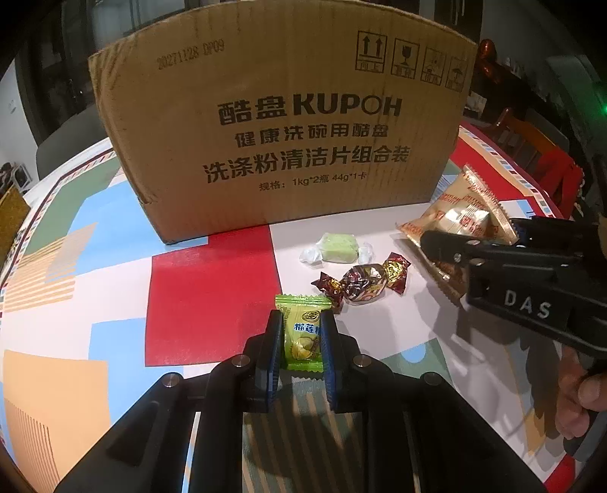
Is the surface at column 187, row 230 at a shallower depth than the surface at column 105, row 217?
Yes.
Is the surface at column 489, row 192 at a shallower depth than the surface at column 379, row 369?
No.
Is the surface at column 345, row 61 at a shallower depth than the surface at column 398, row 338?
Yes.
